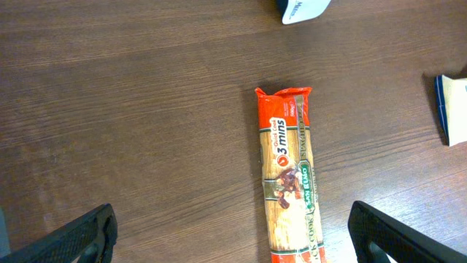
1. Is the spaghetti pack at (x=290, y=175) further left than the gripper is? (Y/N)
N
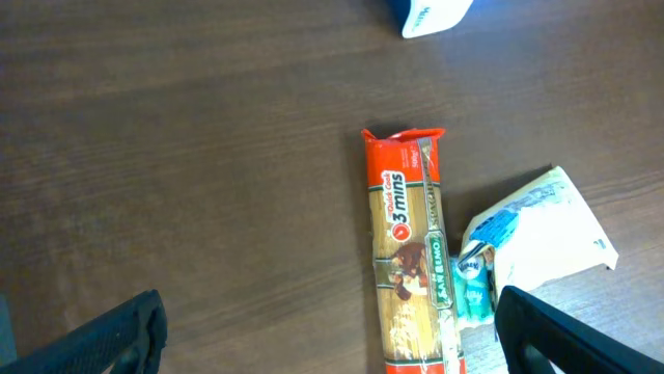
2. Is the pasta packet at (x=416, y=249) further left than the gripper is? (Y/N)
N
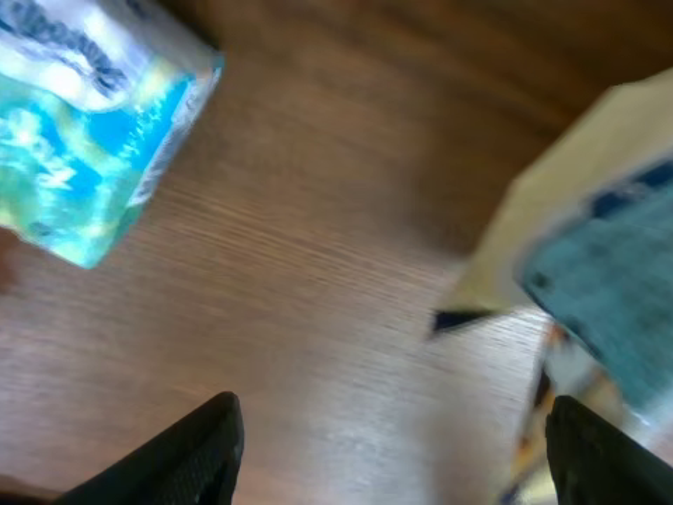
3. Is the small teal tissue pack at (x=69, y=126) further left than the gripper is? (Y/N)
Y
